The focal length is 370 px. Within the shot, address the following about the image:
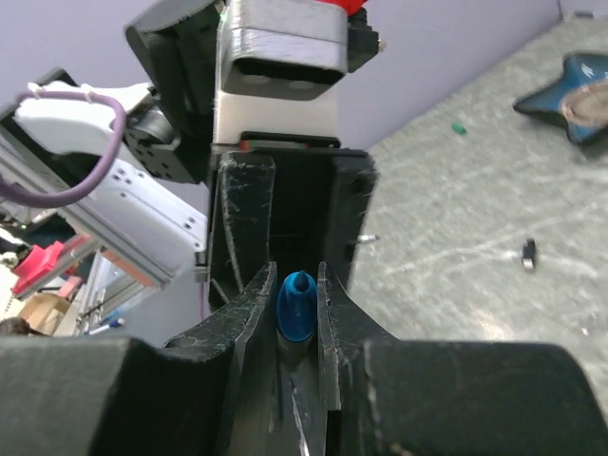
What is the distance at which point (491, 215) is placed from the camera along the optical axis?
20.54 inches

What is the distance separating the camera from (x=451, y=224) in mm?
546

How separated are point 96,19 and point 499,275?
695 mm

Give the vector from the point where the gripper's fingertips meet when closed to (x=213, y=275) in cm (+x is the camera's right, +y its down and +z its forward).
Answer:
(-4.3, 0.6, 3.6)

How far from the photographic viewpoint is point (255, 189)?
0.516ft

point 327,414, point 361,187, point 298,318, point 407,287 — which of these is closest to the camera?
point 327,414

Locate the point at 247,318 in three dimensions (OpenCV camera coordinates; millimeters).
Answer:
(-15, 22, 88)

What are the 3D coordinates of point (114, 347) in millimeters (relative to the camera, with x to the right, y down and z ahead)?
(-18, 11, 34)

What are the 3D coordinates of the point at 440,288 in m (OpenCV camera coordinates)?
(0.169, 0.080, 0.487)

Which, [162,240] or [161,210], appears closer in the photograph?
[161,210]

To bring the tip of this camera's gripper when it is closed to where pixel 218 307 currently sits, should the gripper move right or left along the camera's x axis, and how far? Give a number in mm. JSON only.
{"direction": "left", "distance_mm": 44}

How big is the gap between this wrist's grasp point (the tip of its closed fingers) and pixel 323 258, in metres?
0.032

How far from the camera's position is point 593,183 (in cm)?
47.4

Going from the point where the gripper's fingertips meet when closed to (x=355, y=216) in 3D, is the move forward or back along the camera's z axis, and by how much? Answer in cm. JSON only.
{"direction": "forward", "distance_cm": 2.9}

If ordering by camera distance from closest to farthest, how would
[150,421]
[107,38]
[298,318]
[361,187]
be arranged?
[150,421] → [298,318] → [361,187] → [107,38]

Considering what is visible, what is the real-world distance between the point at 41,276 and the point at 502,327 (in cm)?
136.8

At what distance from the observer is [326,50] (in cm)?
12.8

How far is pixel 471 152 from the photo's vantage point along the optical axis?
624mm

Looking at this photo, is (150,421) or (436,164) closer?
(150,421)

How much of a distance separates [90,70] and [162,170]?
466mm

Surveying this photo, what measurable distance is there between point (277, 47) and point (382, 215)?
530 mm

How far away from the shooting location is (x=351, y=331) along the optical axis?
0.263 ft

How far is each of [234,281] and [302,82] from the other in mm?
98

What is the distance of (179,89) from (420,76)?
668 mm

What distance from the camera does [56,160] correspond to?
412mm

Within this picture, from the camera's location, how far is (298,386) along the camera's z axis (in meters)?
0.493
